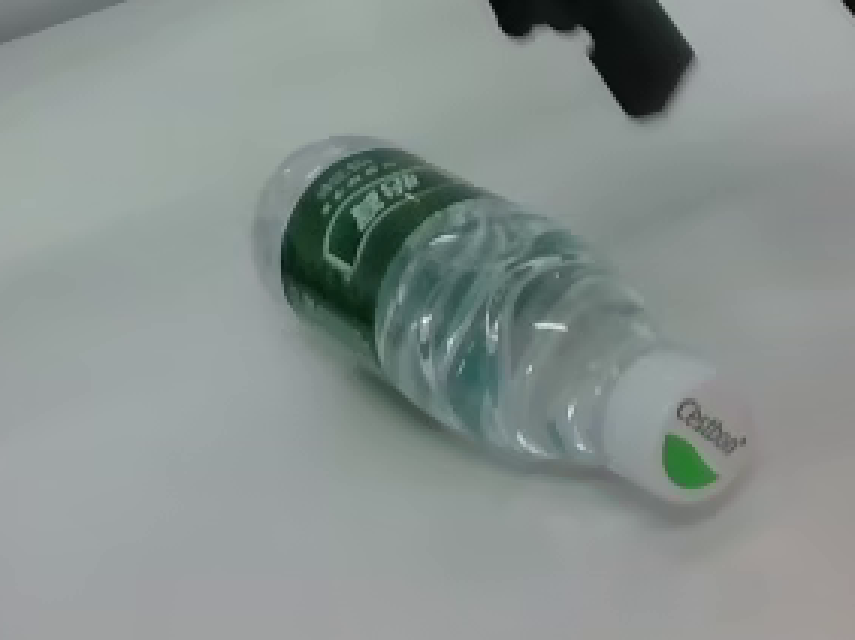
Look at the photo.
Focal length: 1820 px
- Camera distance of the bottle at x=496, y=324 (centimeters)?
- 44.5 centimeters
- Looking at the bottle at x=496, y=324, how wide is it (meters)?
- 0.061 meters
